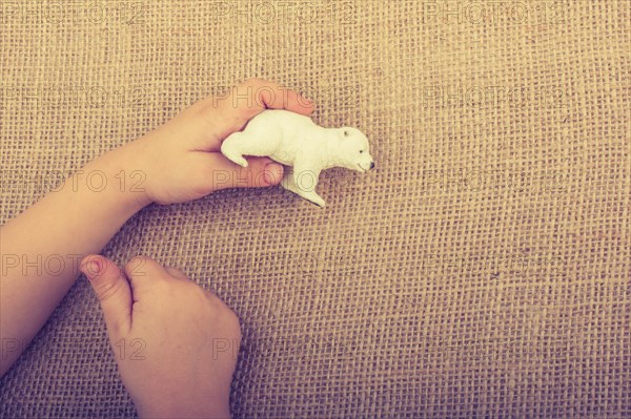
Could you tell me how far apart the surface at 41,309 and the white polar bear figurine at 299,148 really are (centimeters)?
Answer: 12.3
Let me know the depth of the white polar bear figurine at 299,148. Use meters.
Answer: 0.361
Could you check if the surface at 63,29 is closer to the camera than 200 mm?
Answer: No
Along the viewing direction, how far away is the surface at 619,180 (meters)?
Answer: 0.380
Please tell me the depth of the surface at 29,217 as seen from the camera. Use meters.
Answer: 0.387
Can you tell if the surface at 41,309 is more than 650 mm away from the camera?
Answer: No
